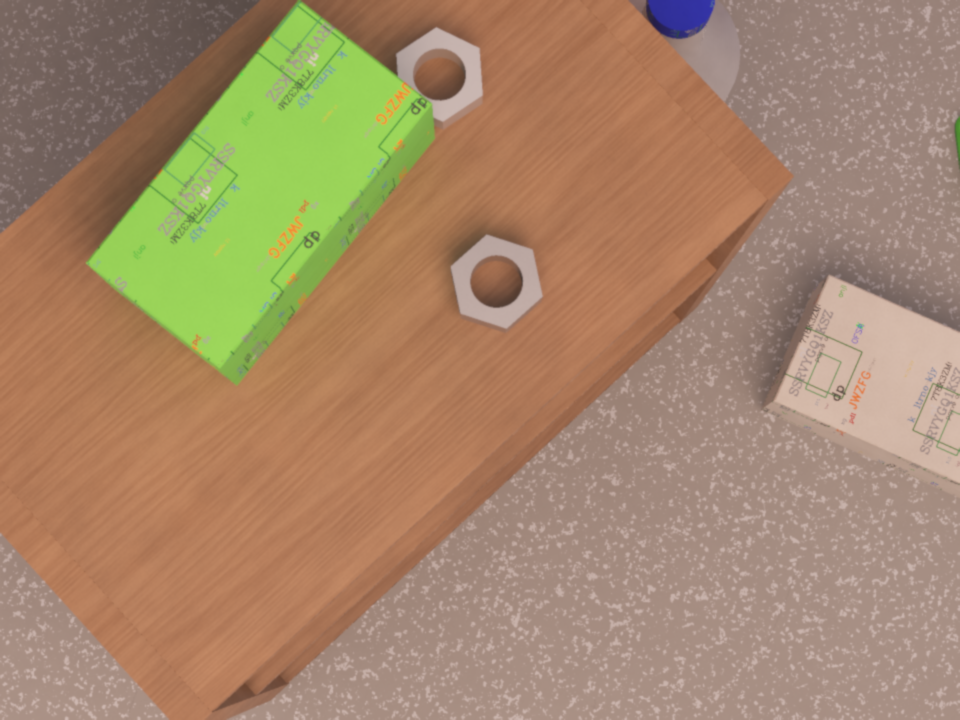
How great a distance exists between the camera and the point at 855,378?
1.391 m

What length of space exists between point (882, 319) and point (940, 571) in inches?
6.01

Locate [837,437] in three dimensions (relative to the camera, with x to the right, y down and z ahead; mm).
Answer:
(194, 42, 1424)

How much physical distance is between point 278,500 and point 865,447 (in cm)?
49.3

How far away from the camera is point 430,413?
1.016 meters

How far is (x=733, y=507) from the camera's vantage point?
1.448 metres

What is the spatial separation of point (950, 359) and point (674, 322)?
0.153 meters

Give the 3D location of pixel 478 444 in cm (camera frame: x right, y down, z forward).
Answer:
(-0.1, 3.3, 101.5)

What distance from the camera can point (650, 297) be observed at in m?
1.021

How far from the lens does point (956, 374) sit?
1392 mm

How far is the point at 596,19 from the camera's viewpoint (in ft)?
3.384

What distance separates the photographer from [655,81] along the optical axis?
40.51 inches

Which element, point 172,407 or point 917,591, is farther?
point 917,591

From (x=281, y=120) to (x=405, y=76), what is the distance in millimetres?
76

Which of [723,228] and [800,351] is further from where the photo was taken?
[800,351]

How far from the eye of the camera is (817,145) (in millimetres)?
1468

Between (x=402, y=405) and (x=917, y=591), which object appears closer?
(x=402, y=405)

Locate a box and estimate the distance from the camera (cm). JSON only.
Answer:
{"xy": [266, 192], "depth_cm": 95.1}
